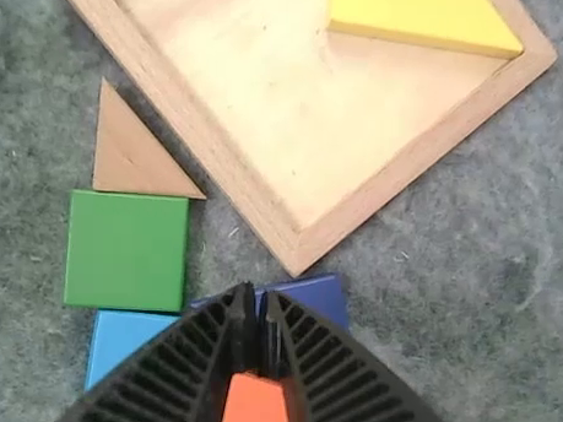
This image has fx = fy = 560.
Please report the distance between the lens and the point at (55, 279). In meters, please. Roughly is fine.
0.18 meters, roughly.
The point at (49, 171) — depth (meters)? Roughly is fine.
I'd say 0.19 meters.
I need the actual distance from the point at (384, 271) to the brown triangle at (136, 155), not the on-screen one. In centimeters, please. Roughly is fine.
Straight line: 10 centimeters.
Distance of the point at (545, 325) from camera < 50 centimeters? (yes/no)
Yes.
